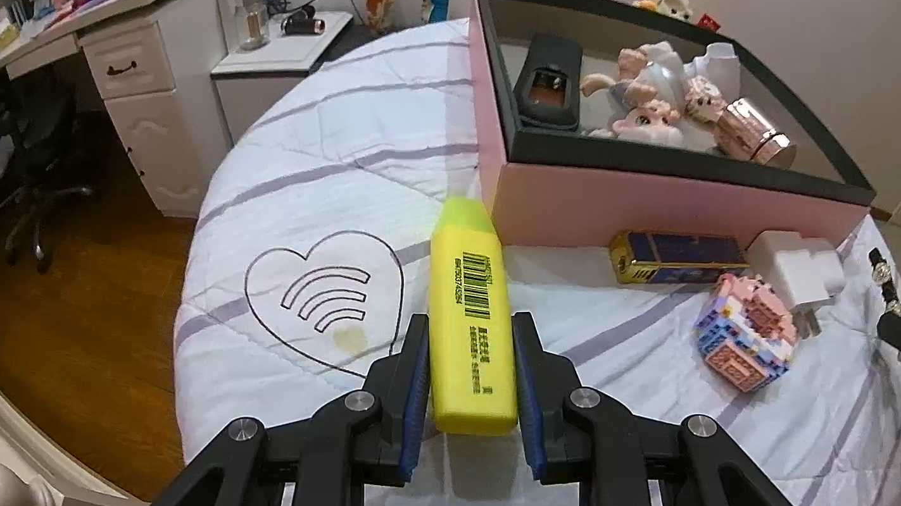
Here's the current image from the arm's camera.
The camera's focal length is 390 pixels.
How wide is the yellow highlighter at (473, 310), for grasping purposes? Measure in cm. Probably around 2.4 cm.
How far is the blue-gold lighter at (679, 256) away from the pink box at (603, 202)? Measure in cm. Roughly 4.9 cm in a straight line.
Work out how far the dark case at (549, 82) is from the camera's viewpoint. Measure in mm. Approximately 249 mm.
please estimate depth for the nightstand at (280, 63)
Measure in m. Its depth is about 0.825 m.
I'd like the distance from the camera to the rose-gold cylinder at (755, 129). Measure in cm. 20.6 cm or so.
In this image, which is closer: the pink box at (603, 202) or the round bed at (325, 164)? The pink box, it seems.
